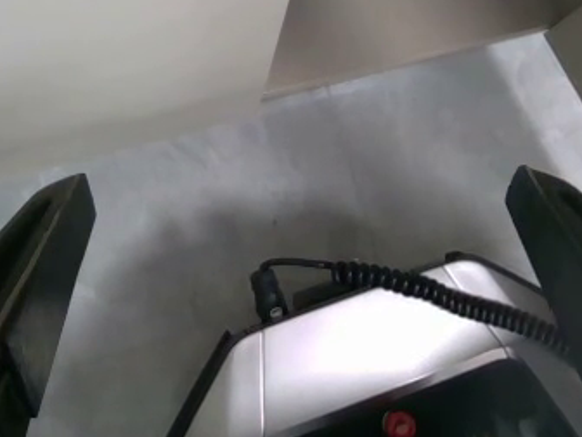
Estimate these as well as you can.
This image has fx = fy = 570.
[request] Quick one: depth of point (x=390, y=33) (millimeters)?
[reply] About 675 millimeters.
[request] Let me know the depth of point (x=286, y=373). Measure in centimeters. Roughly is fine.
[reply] I'd estimate 49 centimeters.
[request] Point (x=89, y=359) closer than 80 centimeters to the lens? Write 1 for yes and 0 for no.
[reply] 1
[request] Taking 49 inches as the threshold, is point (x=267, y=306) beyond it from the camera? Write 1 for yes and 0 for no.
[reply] 0
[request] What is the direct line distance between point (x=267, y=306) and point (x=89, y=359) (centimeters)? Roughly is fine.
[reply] I get 29 centimeters.
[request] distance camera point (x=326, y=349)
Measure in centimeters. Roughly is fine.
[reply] Around 49 centimeters.
